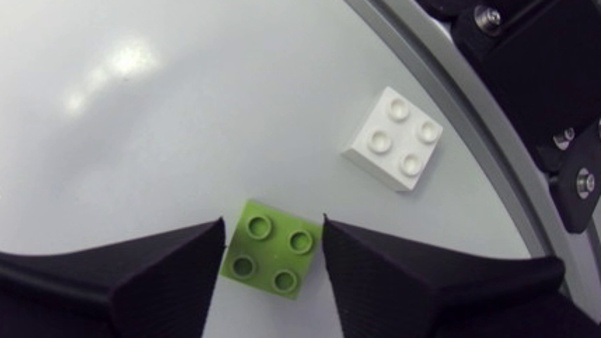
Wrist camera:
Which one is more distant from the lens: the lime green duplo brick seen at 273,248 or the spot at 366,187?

the spot at 366,187

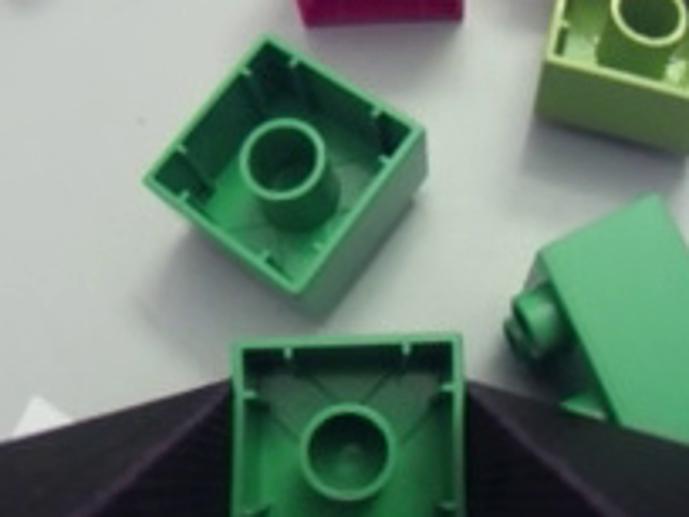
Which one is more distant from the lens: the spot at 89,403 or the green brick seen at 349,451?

the spot at 89,403

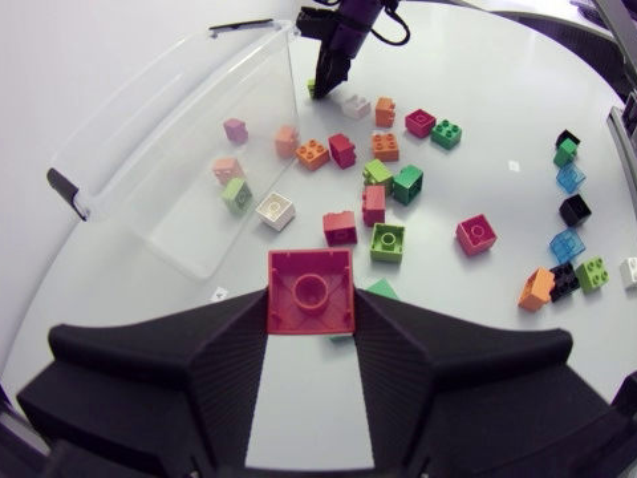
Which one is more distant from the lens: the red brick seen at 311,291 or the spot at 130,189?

the spot at 130,189

